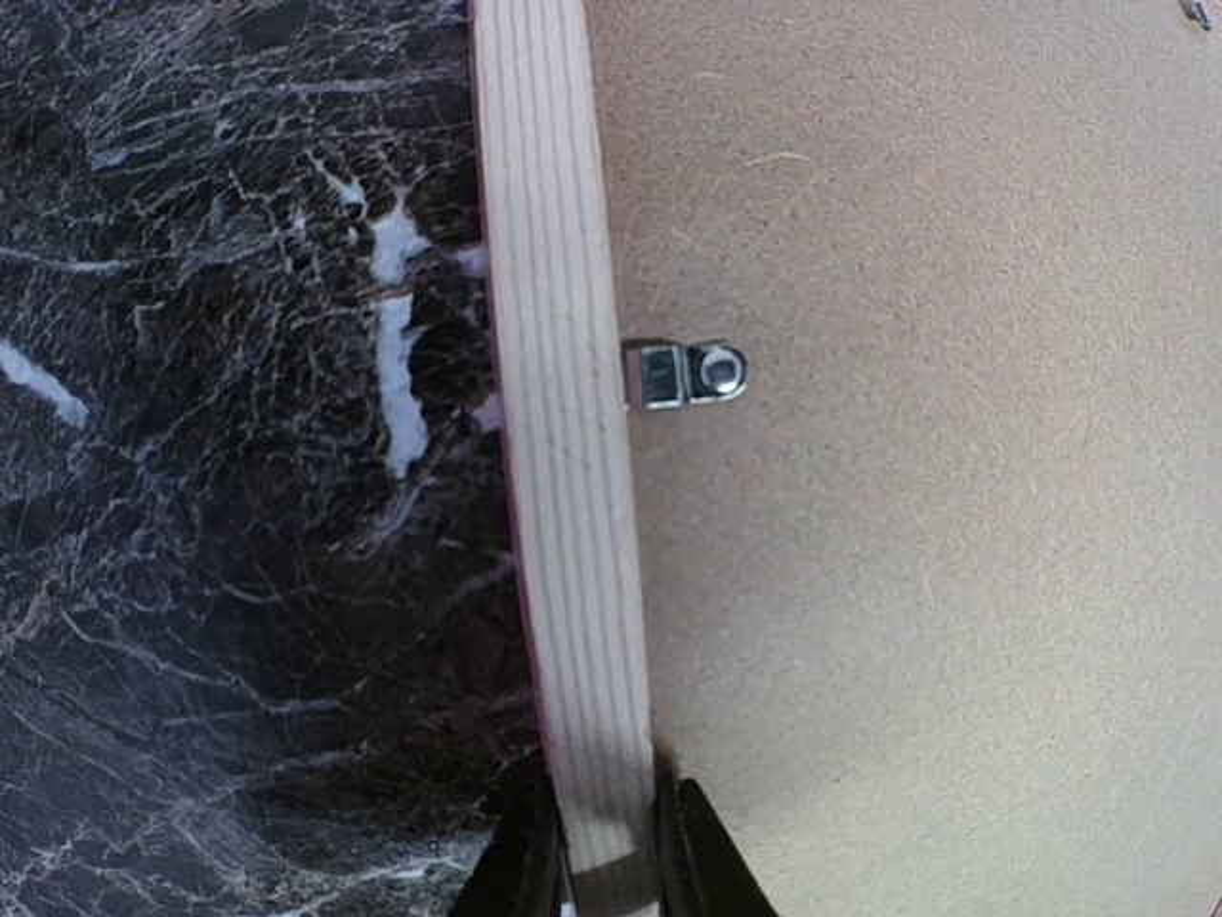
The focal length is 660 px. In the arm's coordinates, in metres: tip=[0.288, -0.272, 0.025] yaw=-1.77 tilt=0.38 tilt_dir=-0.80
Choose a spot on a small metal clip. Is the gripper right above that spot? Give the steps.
Small metal clip: pixel (669, 373)
Going straight down, the gripper lands at: (600, 784)
Error right in the picture ≈ 0.009 m
Error up in the picture ≈ 0.066 m
Picture right, in the arm's axes = (cos(yaw), sin(yaw)) = (cos(-1.77), sin(-1.77)) = (-0.198, -0.980)
Picture up, in the arm's axes = (-sin(yaw), cos(yaw)) = (0.980, -0.198)
Move = error right × picture right + error up × picture up = 0.009 × (-0.198, -0.980) + 0.066 × (0.980, -0.198) = (0.063, -0.022) m
New position = tip + move = (0.288, -0.272) + (0.063, -0.022) = (0.351, -0.294) m
Length of the move = √(0.063² + (-0.022)²) = 0.067 m
Lined up (within 0.02 m)? 0.067 ≥ 0.02, so no
